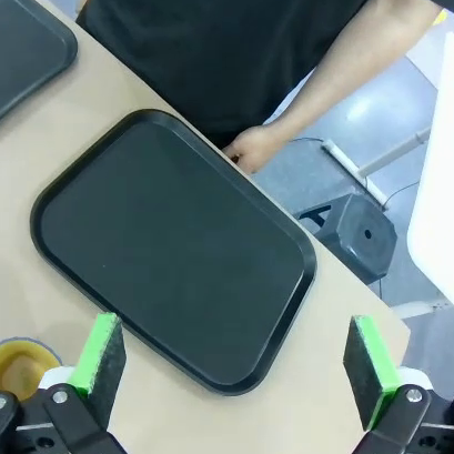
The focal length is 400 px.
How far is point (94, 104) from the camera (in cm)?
49.9
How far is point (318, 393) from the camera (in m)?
0.52
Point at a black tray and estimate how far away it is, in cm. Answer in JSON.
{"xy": [149, 223], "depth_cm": 48.4}
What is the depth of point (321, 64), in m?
0.55
